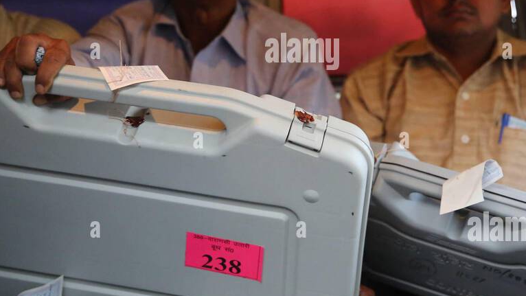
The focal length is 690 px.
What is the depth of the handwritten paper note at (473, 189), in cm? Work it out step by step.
Edges: (440, 201), (503, 172)
Physical size ≈ 16.3 cm
Size in pixels = √((503 − 440)² + (201 − 172)²) = 69 px
Distance from the camera = focal length × physical size / size in pixels = 690 × 16.3 / 69 = 163.0 cm
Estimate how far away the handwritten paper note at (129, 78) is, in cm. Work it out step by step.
Edges: (104, 79), (167, 77)
Physical size ≈ 13.1 cm
Size in pixels = √((167 − 104)² + (79 − 77)²) = 63 px
Distance from the camera = focal length × physical size / size in pixels = 690 × 13.1 / 63 = 143.5 cm
